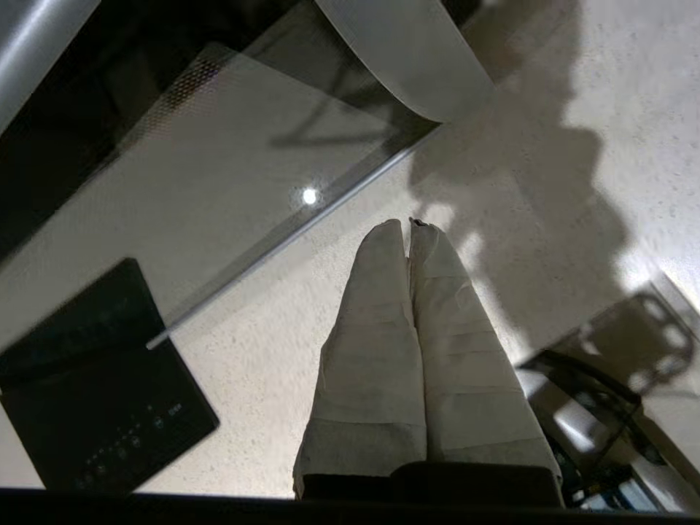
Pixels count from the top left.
Question: camera to pixel x=628, y=426 distance pls
Answer: 31.3 centimetres

Question: Pixel x=390, y=197 is how far from the camera?
Answer: 35.9 centimetres

Question: camera to pixel x=665, y=285 distance pls
Answer: 29.6 centimetres

Question: How much distance separates the camera from pixel x=488, y=294?
Answer: 33.9 centimetres

Question: Can you measure pixel x=628, y=426 to pixel x=390, y=197?
Answer: 23.1 centimetres

Question: What is the distance between the camera and pixel x=351, y=240?
Answer: 37.9 centimetres

